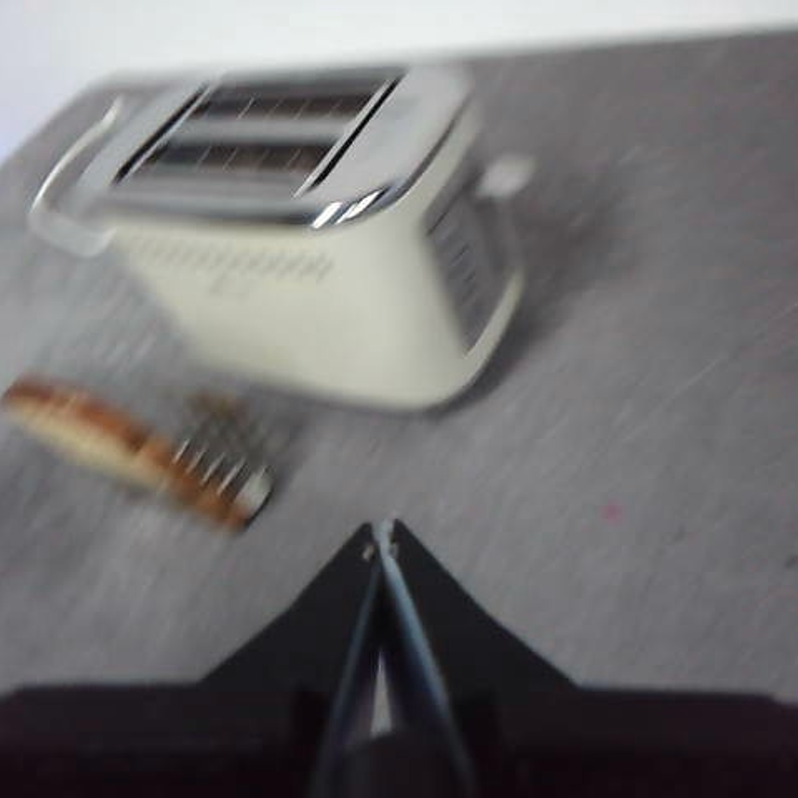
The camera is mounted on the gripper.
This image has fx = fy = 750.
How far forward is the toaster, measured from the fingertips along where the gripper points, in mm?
281 millimeters
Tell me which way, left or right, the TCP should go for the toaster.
Left
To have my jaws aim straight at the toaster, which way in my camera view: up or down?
Up
